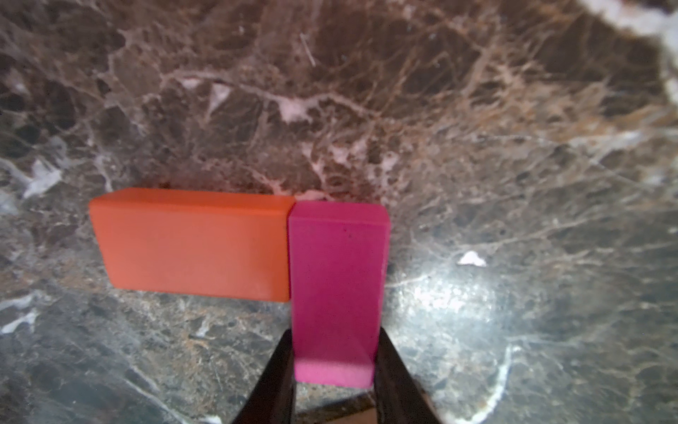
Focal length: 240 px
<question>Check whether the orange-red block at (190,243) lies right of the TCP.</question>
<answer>no</answer>
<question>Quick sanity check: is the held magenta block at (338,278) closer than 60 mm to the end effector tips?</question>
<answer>yes</answer>
